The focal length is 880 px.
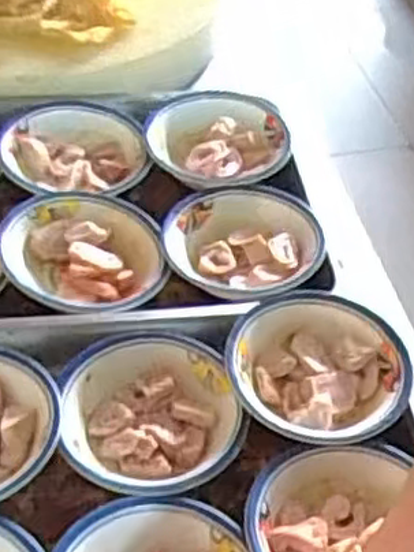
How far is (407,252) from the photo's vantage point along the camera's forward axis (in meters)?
2.07

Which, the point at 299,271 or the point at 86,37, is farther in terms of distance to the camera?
the point at 86,37

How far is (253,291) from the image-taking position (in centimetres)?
66.2

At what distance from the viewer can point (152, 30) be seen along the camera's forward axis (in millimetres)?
870

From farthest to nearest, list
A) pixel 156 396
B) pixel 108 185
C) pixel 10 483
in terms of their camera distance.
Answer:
pixel 108 185
pixel 156 396
pixel 10 483

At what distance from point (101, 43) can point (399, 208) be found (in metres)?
1.32

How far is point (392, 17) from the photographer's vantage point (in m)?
2.48

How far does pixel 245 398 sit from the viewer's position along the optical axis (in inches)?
22.82

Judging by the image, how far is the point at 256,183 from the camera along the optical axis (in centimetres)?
75.1

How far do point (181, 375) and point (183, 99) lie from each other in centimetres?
31.4

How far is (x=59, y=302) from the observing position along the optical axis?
0.63 m

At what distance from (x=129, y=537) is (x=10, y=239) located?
270 mm

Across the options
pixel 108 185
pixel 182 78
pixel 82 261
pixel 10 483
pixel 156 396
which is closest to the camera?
pixel 10 483

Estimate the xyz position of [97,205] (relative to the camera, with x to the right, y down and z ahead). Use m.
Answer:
(-0.087, -0.055, 0.716)

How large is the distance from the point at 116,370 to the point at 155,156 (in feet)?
0.76

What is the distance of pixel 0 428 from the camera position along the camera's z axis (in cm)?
56.1

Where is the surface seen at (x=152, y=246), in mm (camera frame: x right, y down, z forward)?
(-43, -22, 706)

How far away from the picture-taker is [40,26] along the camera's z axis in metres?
0.85

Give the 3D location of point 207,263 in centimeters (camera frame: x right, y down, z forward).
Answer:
(0.0, -1.0, 70.8)

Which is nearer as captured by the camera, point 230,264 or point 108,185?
point 230,264

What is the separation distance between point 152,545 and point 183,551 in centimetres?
1.9

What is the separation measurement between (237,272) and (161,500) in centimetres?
22.7
